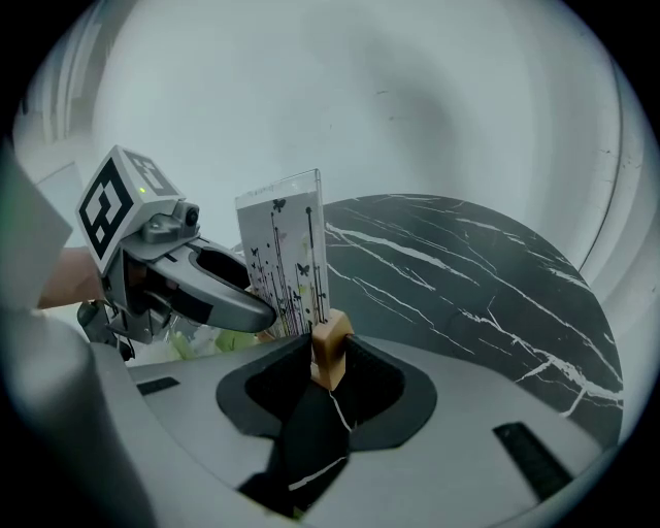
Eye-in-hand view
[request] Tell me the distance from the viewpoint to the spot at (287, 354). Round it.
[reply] 8cm
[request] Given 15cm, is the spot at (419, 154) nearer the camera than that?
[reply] No
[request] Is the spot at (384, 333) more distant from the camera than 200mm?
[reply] No
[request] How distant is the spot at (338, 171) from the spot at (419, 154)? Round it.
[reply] 24cm
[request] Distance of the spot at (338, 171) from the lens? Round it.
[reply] 43cm
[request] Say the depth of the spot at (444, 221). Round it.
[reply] 24cm
